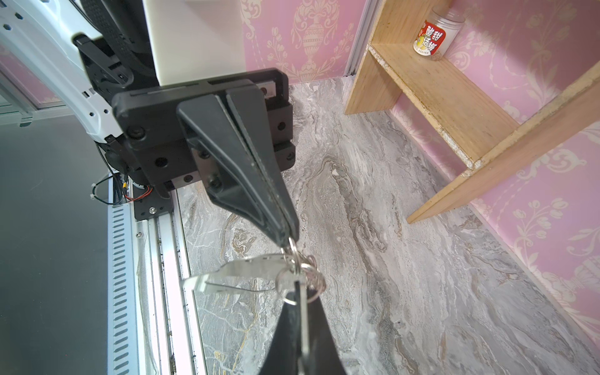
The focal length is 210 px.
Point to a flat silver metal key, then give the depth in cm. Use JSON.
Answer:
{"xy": [303, 327], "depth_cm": 7.0}

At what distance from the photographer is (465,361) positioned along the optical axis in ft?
1.295

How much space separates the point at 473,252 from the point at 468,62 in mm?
448

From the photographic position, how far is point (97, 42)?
0.199 m

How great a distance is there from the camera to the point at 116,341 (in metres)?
0.338

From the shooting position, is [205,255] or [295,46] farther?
[295,46]

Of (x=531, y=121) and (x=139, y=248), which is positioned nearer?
(x=531, y=121)

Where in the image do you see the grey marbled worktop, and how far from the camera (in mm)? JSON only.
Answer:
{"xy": [389, 259], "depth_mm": 476}

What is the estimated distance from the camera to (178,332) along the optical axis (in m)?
0.357

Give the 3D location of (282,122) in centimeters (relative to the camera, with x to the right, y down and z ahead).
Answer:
(-1.5, -4.3, 16.2)

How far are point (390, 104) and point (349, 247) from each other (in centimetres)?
53.2

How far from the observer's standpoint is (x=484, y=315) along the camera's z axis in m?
0.442

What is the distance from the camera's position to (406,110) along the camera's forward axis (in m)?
0.734

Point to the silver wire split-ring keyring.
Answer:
(319, 285)

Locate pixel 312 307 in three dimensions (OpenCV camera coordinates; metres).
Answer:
(0.004, 0.045, 0.080)

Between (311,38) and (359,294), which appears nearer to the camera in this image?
(359,294)

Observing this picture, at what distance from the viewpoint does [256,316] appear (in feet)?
1.257

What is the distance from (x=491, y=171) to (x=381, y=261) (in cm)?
26.6

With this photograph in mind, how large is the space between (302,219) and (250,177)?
0.412 meters

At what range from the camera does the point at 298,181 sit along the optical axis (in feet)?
1.806
